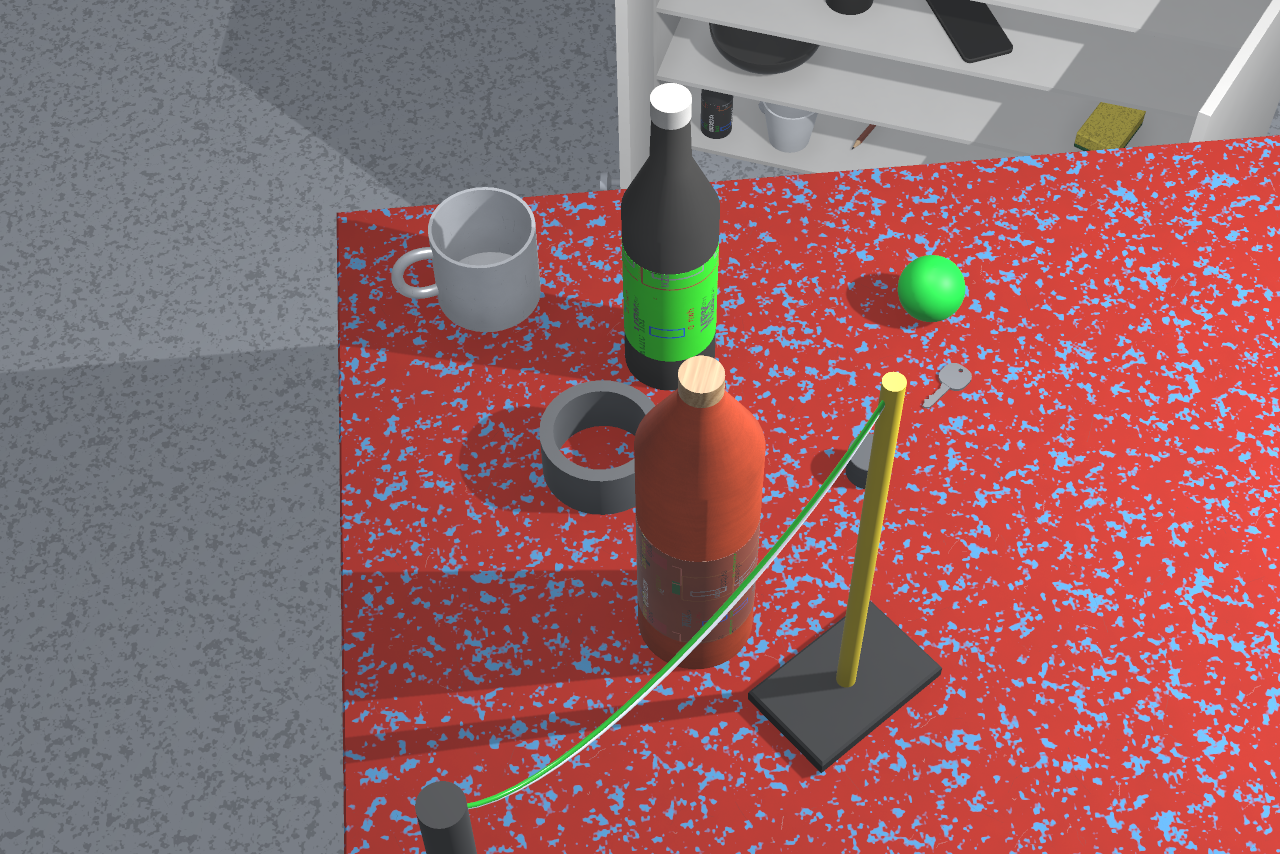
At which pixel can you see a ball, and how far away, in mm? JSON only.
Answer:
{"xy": [931, 288], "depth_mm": 1592}

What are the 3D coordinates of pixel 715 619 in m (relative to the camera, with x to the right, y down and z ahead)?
(0.046, 0.117, 1.168)

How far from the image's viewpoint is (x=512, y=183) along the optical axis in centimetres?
296.9

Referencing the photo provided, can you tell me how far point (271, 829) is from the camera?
2353 mm

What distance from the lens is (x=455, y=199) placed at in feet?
5.295

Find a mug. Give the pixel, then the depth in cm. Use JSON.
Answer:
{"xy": [479, 241], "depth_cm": 166.8}

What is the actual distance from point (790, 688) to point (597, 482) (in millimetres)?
220

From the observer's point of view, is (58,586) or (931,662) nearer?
(931,662)

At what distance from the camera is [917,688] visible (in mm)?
1419

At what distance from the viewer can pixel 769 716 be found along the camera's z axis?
141.2 centimetres

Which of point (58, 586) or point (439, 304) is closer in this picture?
point (439, 304)

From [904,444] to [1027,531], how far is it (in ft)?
0.405

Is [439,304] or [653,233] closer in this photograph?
[653,233]

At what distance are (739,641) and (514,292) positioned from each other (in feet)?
1.202

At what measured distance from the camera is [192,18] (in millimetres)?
3191

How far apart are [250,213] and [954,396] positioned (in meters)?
1.626

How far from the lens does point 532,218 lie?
1596mm

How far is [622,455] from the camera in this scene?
1.559 m

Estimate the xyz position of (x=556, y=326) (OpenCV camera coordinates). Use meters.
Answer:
(-0.071, -0.086, 1.637)
